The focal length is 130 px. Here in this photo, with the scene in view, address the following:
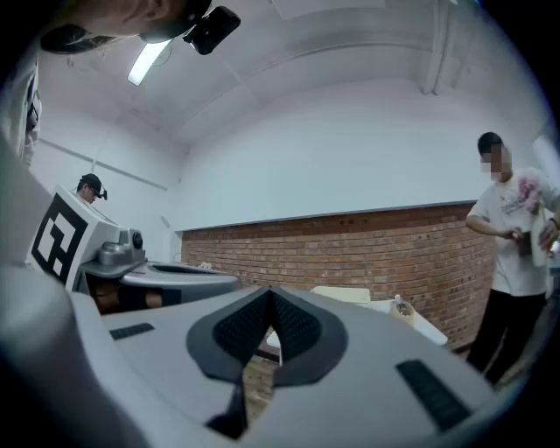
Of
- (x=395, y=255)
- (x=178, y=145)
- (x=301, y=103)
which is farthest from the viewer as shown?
(x=178, y=145)

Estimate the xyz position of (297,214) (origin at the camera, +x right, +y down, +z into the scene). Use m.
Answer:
(0.171, -0.066, 1.003)

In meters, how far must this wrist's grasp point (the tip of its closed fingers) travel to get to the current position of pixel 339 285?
1.022

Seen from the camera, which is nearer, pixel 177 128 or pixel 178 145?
pixel 177 128

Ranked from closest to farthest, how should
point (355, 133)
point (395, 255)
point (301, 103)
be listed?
1. point (395, 255)
2. point (355, 133)
3. point (301, 103)

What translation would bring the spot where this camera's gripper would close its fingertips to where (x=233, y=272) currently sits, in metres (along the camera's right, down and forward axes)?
(-0.447, 0.475, 1.226)

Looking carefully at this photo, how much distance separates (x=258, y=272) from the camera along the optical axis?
3.956 feet

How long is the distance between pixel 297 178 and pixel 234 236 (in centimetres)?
88.6

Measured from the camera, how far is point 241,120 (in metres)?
1.599

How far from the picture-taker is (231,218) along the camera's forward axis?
1.284 metres

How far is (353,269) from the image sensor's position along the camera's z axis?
877 millimetres

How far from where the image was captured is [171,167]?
6.181 ft

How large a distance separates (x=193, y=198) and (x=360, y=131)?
82.04 inches

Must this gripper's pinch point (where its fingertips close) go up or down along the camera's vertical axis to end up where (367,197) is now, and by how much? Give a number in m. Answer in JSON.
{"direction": "up", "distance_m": 0.236}

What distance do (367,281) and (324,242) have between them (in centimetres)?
44.1

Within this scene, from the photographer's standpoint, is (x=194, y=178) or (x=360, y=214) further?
(x=194, y=178)

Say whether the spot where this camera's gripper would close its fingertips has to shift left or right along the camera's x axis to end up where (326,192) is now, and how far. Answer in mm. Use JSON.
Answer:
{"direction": "right", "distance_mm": 389}

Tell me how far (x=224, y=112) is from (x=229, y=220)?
1.665m

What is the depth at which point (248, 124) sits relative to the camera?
1501 mm

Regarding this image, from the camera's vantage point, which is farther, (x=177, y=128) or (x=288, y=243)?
(x=177, y=128)

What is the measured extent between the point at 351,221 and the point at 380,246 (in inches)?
11.33

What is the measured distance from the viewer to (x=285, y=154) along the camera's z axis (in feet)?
3.779

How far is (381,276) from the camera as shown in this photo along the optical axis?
0.778 m

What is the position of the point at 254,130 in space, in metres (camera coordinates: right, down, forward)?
(-0.262, -1.135, 1.417)

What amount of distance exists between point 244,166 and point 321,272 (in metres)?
1.275

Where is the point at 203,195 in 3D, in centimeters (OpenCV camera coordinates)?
(-93.6, -36.1, 157.4)

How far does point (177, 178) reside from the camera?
1.987m
